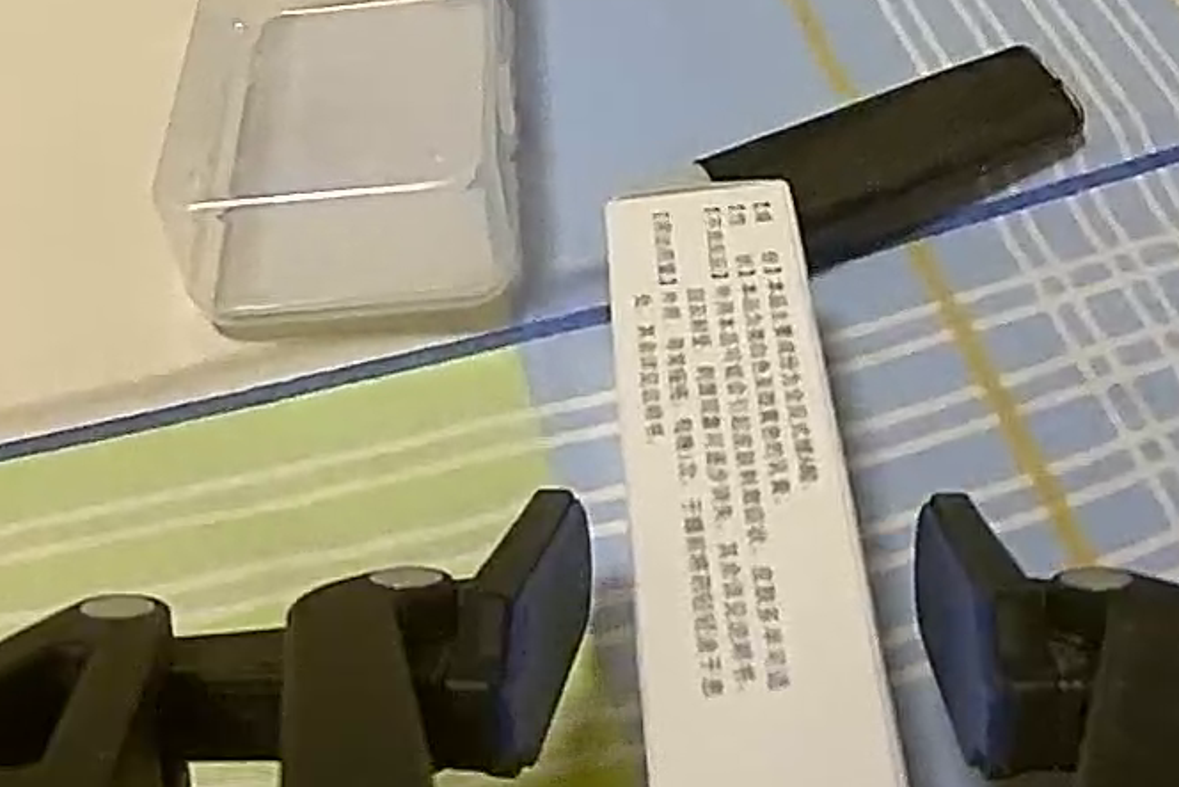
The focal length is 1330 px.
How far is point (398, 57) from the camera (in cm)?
25.7
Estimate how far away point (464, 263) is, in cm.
22.1
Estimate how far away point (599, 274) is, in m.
0.221
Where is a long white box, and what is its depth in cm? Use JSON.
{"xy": [769, 546], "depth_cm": 14.3}
